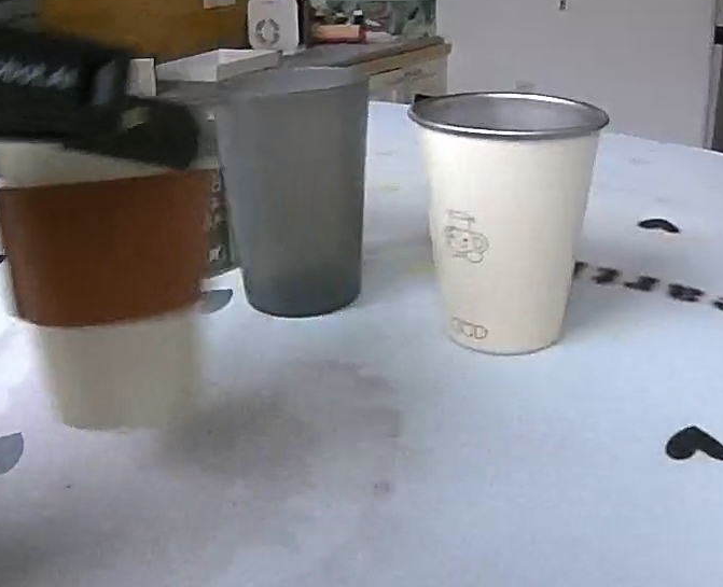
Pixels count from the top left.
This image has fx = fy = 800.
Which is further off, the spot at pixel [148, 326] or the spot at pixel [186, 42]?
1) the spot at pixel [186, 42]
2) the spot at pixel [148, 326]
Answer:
1
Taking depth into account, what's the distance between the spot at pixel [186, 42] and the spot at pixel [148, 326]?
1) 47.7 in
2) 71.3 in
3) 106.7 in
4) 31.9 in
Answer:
3
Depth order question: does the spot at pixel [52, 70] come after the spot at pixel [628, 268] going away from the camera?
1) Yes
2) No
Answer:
2
